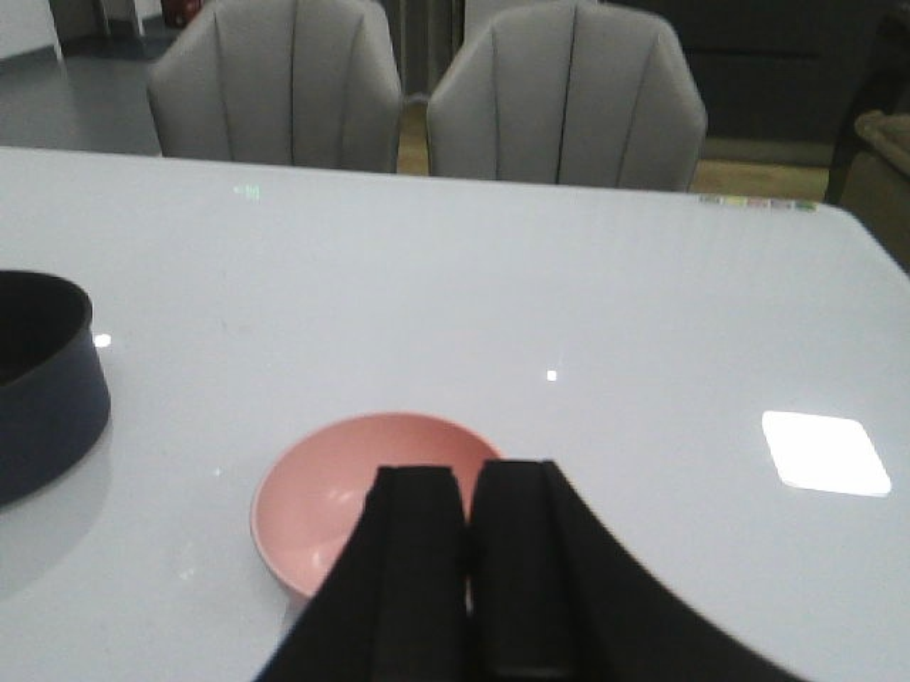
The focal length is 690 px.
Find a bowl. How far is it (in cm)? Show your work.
Pixel: (307, 503)
Edges: (256, 544), (466, 430)
Apparent span = √((466 - 256)² + (544 - 430)²) = 239 px
Real span ≈ 13.2 cm
Depth = focal length · real span / apparent span = 690 · 13.2 / 239 = 38.1 cm
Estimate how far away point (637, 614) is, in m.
0.07
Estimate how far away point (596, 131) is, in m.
1.17
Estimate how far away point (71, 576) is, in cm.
38.3
